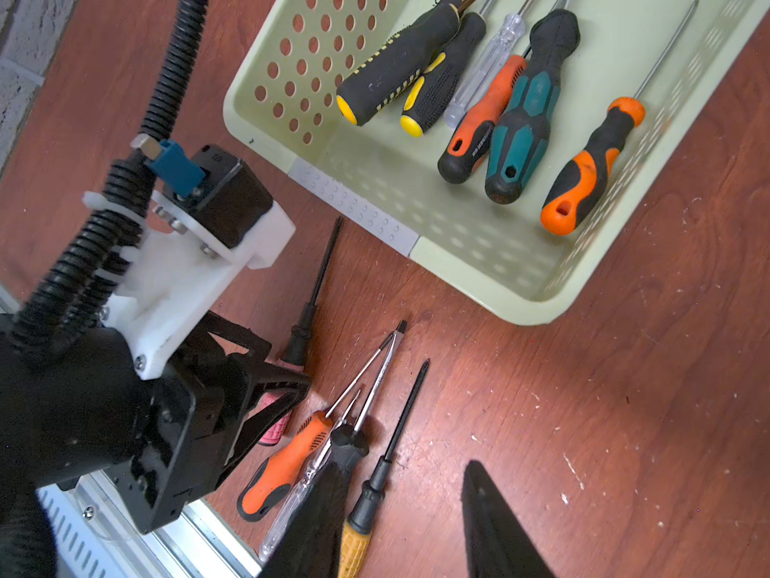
**With the pale green bin near (483, 244) held still, would the gripper need to move right to line up with it? Reply YES or NO.**
YES.

**Would the screwdriver near (578, 187) be close enough for the gripper if its fingertips can move just 0.068 meters? Reply YES or NO.**
NO.

**Would going 0.11 meters forward take the gripper's fingertips beyond the pale green bin near (483, 244)? Reply YES or NO.**
NO.

**Which vertical direction in the image should the gripper move in to line up with the pale green bin near (483, 244)?**
up

